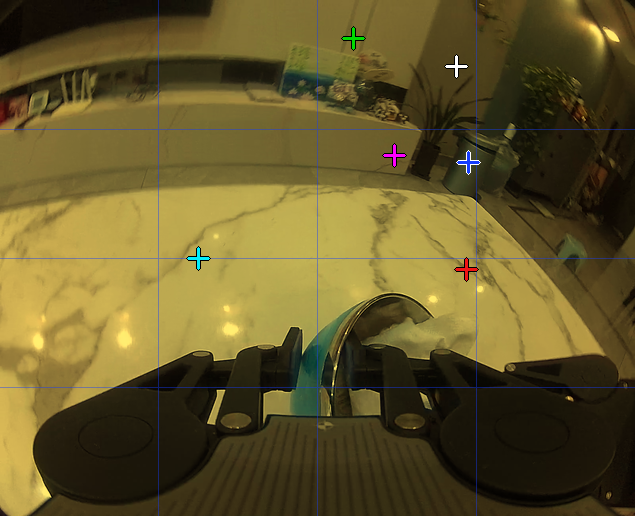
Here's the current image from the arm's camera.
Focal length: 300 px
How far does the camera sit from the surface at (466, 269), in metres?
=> Roughly 0.41 m.
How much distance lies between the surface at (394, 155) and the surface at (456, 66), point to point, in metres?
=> Roughly 0.83 m.
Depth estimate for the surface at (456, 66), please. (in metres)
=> Roughly 1.47 m.
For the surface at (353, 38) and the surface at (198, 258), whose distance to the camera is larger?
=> The surface at (353, 38).
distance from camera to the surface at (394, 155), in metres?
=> Roughly 1.56 m.
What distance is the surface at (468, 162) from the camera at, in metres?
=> Roughly 1.59 m.
